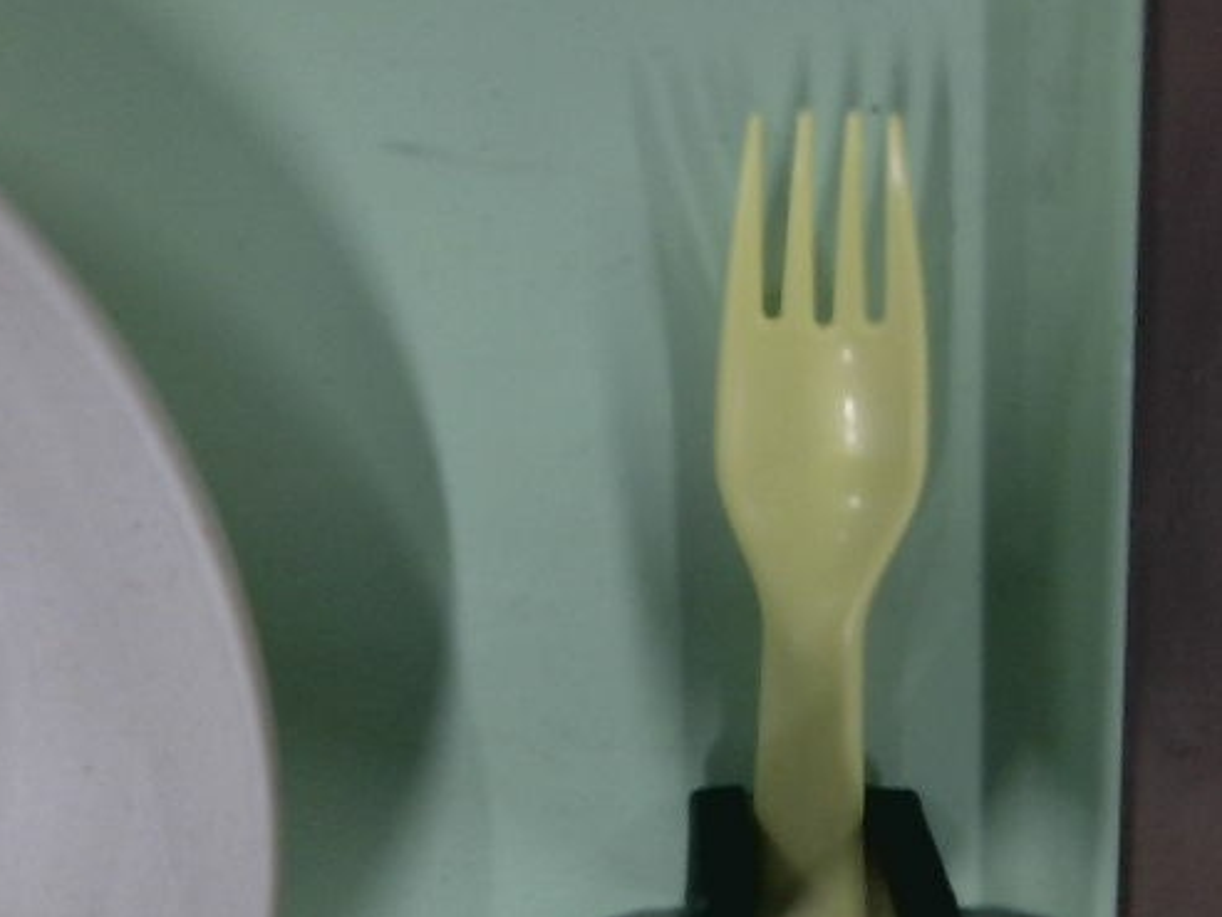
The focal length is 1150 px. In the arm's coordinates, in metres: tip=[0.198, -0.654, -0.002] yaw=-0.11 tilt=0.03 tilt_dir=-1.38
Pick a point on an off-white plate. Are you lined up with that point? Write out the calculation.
Off-white plate: at (95, 710)
Going straight down, the gripper lands at: (804, 866)
Gap right in the picture ≈ -0.091 m
Gap up in the picture ≈ 0.029 m
Picture right, in the arm's axes = (cos(yaw), sin(yaw)) = (cos(-0.11), sin(-0.11)) = (0.994, -0.110)
Picture up, in the arm's axes = (-sin(yaw), cos(yaw)) = (0.110, 0.994)
Move = gap right * picture right + gap up * picture up = -0.091 * (0.994, -0.110) + 0.029 * (0.110, 0.994) = (-0.087, 0.039) m
Goal = tip + move = (0.198, -0.654) + (-0.087, 0.039) = (0.111, -0.615) m
Distance to move = sqrt((-0.087)^2 + 0.039^2) = 0.095 m
Lined up (within 0.02 m)? 0.095 >= 0.02, so no
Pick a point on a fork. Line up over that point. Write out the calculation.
Fork: at (821, 405)
Going straight down, the gripper lands at: (804, 866)
Gap right in the picture ≈ 0.003 m
Gap up in the picture ≈ 0.067 m
Picture right, in the arm's axes = (cos(yaw), sin(yaw)) = (cos(-0.11), sin(-0.11)) = (0.994, -0.110)
Picture up, in the arm's axes = (-sin(yaw), cos(yaw)) = (0.110, 0.994)
Move = gap right * picture right + gap up * picture up = 0.003 * (0.994, -0.110) + 0.067 * (0.110, 0.994) = (0.010, 0.066) m
Goal = tip + move = (0.198, -0.654) + (0.010, 0.066) = (0.208, -0.588) m
Distance to move = sqrt(0.010^2 + 0.066^2) = 0.067 m
Lined up to begin with (within 0.02 m)? 0.067 >= 0.02, so no
